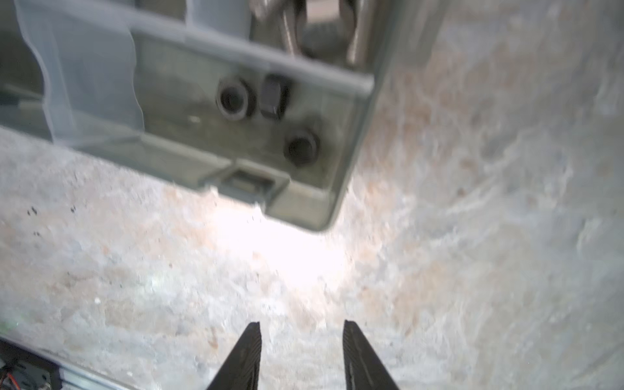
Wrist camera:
How much do the fingers need to go left or right to get in line with the grey-green organizer case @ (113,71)?
[A] 10.9 cm right [B] 10.9 cm left
Answer:
B
How much do the fingers need to go left or right to get in line with the black nut @ (235,94)?
[A] 4.0 cm left [B] 4.0 cm right
Answer:
A
Which vertical way does the arm shift, in its camera's picture, to aim straight at the black nut @ (235,94)?
[A] down [B] up
Answer:
B
Need the vertical delta between the gripper's pointing axis and the grey-green organizer case in gripper coordinates.
[A] 9.9 cm up [B] 9.9 cm down
Answer:
A
Still short of the grey-green organizer case after the jaws advance 5 cm straight ahead?
[A] Yes [B] No
Answer:
A
